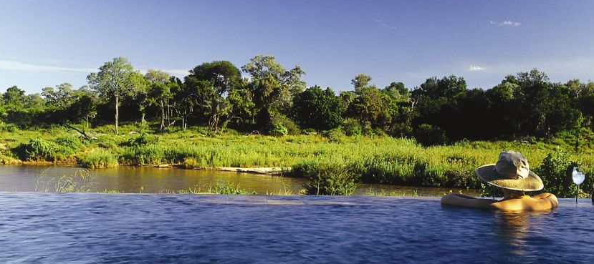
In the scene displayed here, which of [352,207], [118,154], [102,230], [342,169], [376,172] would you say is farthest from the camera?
[118,154]

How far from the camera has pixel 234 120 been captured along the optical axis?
45435 mm

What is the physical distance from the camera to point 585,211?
7.01 m

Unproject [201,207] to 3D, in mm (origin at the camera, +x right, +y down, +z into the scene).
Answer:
(-1261, 996, 6842)

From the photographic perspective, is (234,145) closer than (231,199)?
No

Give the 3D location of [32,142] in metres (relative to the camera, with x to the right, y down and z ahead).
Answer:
(-13.66, 0.56, 26.73)

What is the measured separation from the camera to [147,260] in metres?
3.90

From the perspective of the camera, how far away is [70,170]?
2195 cm

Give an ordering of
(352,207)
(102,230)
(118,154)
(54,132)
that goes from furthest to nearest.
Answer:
1. (54,132)
2. (118,154)
3. (352,207)
4. (102,230)

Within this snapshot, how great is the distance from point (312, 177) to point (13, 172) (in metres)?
12.3

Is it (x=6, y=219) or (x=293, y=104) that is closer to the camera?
(x=6, y=219)

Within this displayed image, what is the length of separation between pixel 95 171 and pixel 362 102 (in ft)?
90.3

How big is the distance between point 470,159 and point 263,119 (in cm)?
2641

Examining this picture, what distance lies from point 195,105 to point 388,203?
1538 inches

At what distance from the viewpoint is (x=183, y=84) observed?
47.8 m

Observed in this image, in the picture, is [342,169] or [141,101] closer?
[342,169]

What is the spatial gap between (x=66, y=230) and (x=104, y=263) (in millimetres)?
1574

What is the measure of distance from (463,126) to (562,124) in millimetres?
6595

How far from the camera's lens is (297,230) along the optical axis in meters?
5.23

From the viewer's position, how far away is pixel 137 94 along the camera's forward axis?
143 ft

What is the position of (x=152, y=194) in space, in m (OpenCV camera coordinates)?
(-2.27, 1.00, 8.16)

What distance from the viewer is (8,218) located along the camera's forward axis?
223 inches

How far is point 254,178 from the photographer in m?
19.5
